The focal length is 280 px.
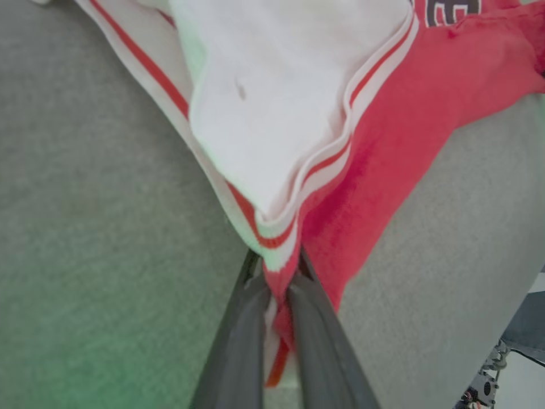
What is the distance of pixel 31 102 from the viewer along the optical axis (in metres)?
0.10

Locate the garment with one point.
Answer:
(347,164)

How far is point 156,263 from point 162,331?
0.085 feet

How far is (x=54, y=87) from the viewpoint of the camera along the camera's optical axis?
4.27 inches

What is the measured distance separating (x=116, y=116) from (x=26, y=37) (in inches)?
1.86

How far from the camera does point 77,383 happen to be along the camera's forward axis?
99 mm

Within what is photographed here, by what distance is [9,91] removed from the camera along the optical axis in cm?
10.3

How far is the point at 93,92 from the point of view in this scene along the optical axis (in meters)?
0.11

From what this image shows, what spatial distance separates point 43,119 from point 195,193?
6.3cm

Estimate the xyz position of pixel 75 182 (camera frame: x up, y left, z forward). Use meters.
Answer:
(0.008, 0.074, 0.106)

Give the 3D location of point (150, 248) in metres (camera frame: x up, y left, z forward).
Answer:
(-0.017, 0.048, 0.112)

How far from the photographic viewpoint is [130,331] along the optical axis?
4.18 inches

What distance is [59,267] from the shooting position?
10.1 cm

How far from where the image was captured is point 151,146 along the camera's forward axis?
0.12 m

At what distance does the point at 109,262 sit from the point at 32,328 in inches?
1.25
